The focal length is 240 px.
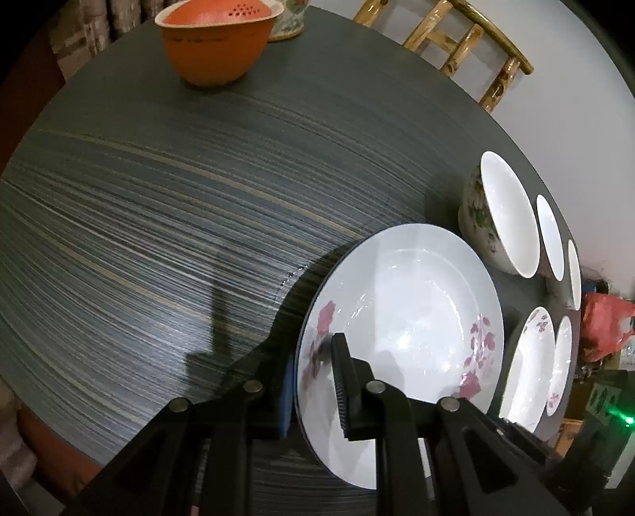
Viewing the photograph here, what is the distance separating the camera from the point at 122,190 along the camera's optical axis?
0.365 ft

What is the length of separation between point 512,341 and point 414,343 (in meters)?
0.124

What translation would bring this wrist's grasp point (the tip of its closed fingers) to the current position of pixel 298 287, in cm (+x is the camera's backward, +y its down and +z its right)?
(-0.8, -2.7, -0.8)

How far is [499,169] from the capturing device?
16.3 cm

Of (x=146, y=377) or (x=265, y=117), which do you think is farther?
(x=265, y=117)

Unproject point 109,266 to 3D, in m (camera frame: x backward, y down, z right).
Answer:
(-0.104, -0.004, -0.118)

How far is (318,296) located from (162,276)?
0.086 m

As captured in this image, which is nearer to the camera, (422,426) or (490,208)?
(422,426)

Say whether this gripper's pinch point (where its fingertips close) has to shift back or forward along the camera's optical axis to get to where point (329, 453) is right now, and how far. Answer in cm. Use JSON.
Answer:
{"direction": "back", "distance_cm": 3.2}

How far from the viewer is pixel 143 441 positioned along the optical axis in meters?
0.044

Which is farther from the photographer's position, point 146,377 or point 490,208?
point 490,208

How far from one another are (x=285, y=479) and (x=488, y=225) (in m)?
0.221

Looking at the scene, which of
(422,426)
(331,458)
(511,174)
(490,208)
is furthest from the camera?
(511,174)

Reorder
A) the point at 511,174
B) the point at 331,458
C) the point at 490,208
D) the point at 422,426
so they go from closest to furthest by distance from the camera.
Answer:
the point at 422,426 < the point at 331,458 < the point at 490,208 < the point at 511,174

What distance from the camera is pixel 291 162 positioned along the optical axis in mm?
149

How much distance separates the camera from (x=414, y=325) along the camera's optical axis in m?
0.150

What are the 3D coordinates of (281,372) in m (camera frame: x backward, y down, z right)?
(-0.085, 0.037, -0.012)

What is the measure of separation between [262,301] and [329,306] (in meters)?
0.037

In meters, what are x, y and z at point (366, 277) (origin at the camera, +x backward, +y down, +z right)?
(-0.132, 0.002, 0.029)

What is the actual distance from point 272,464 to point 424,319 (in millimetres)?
139

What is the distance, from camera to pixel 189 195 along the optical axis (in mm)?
126

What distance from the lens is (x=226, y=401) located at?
0.068 m

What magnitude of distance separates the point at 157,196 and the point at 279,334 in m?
0.110

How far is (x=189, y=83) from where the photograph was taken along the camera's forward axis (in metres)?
0.134

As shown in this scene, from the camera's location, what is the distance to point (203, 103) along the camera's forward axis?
0.136m

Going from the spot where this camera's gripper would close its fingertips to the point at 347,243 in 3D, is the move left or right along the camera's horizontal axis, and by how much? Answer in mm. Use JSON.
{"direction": "right", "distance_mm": 22}

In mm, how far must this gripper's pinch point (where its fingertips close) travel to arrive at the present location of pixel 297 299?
23
